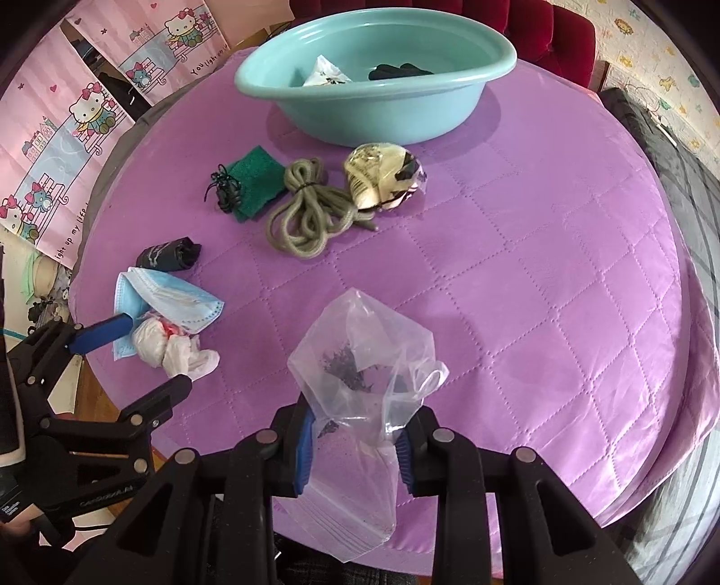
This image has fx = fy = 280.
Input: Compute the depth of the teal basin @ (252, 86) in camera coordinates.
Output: The depth is 15.3 centimetres.
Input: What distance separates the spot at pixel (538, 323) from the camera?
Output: The spot at pixel (538, 323) sits about 15.7 centimetres away.
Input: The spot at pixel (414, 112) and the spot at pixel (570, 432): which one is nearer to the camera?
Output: The spot at pixel (570, 432) is closer.
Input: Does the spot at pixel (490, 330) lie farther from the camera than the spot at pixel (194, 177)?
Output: no
